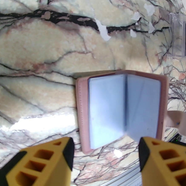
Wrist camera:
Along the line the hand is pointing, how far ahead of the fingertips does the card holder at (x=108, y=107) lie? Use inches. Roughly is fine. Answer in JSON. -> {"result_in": 3}
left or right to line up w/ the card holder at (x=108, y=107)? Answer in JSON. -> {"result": "right"}
